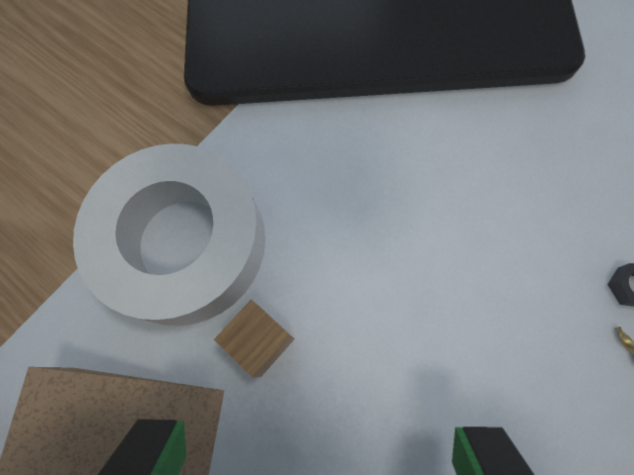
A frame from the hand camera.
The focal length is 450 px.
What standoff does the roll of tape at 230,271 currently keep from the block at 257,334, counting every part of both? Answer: Around 0.7 centimetres
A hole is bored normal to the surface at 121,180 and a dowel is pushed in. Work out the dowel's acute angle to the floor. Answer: Around 90°
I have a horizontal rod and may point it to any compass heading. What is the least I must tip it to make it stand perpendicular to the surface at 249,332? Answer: Around 90°
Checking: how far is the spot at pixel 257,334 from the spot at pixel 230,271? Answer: Around 2.1 centimetres
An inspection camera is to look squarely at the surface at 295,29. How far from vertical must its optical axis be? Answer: Around 0°
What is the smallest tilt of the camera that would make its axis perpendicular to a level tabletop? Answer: Around 17°
